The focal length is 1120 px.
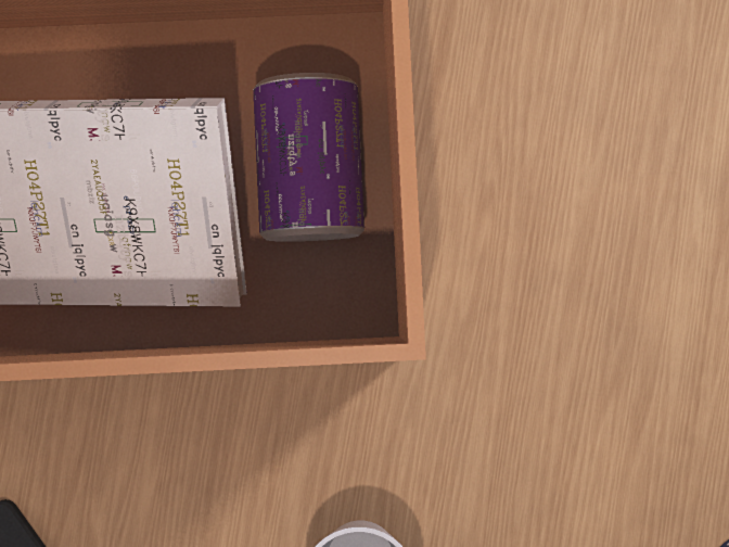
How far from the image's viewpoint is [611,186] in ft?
2.72

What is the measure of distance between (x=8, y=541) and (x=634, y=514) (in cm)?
45.5

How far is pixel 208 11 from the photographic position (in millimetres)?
811

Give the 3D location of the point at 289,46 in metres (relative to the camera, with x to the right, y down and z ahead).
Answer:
(-0.056, -0.169, 0.831)

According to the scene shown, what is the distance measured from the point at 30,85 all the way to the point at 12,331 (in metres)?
0.18

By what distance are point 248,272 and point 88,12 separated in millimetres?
218

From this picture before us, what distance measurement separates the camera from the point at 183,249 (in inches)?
28.63

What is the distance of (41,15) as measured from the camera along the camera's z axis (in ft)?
2.64

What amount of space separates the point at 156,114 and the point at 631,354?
38.6cm

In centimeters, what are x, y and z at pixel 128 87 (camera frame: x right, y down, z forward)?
(-17.4, -13.8, 83.1)

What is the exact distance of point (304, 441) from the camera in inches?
32.40

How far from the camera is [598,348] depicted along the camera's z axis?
2.703 feet

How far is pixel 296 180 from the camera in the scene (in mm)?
754

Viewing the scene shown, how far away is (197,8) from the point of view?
0.80 meters
